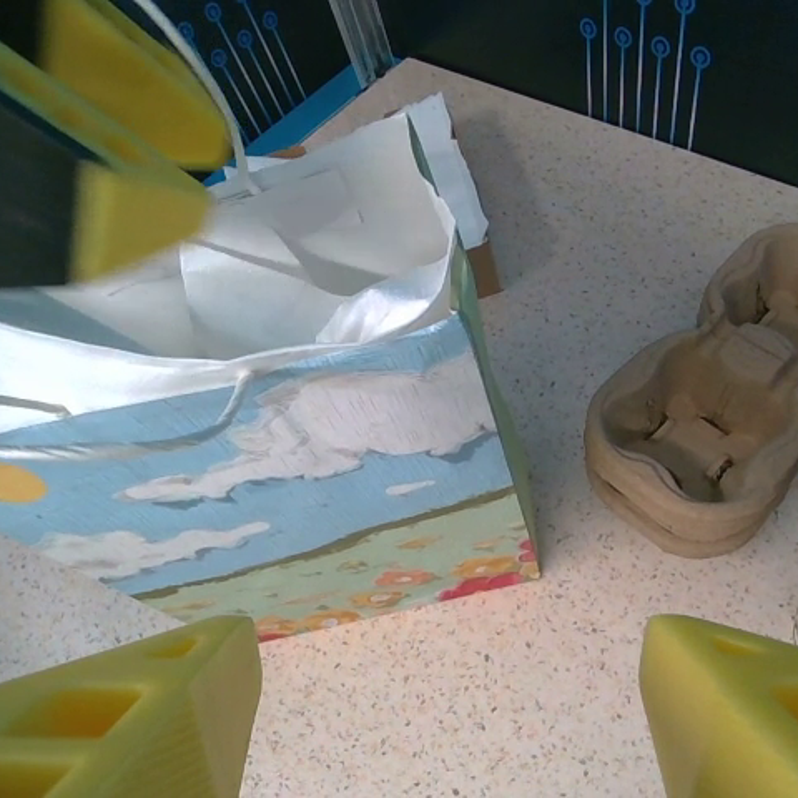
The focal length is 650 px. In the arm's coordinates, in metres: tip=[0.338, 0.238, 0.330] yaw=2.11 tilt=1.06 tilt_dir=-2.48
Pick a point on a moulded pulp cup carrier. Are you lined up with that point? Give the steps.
Moulded pulp cup carrier: pixel (737, 399)
Going straight down, the gripper lands at: (571, 787)
Offset right in the image ~ 0.118 m
Offset up in the image ~ 0.183 m
Image right, in the arm's axes = (cos(yaw), sin(yaw)) = (cos(2.11), sin(2.11)) = (-0.513, 0.858)
Image up, in the arm's axes = (-sin(yaw), cos(yaw)) = (-0.858, -0.513)
Move = offset right * image right + offset up * image up = 0.118 * (-0.513, 0.858) + 0.183 * (-0.858, -0.513) = (-0.218, 0.007) m
New position = tip + move = (0.338, 0.238) + (-0.218, 0.007) = (0.120, 0.245) m
Length of the move = sqrt((-0.218)**2 + 0.007**2) = 0.218 m
Lined up (within 0.02 m)? 0.218 >= 0.02, so no
